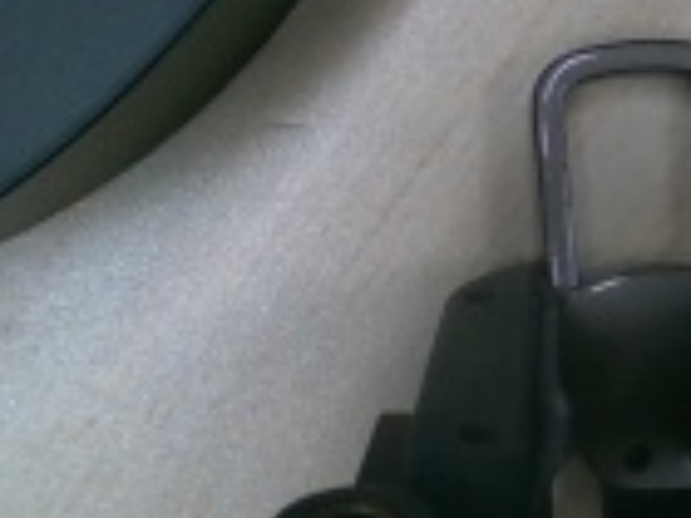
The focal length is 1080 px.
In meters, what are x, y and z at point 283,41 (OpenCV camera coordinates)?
(-0.005, -0.021, 0.106)

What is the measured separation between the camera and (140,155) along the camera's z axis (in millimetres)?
105

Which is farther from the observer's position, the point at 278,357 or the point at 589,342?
the point at 278,357

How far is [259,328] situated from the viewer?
0.361 feet

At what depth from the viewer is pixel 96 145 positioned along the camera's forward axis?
8.8cm

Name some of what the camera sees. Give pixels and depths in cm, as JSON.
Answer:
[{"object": "grey metal snap clasp", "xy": [644, 160], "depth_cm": 10.5}]

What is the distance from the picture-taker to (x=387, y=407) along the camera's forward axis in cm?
11.0

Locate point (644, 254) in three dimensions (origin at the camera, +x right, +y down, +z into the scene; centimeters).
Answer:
(3.0, -0.1, 10.5)

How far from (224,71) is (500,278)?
31 millimetres

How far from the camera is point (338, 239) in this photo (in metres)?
0.108

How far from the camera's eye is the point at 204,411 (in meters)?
0.112

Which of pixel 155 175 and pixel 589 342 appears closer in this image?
pixel 589 342

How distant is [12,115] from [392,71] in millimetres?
36

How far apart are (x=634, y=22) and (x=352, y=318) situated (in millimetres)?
41

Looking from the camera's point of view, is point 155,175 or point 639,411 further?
point 155,175

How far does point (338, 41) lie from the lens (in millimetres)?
106

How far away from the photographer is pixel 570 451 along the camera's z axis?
94 mm
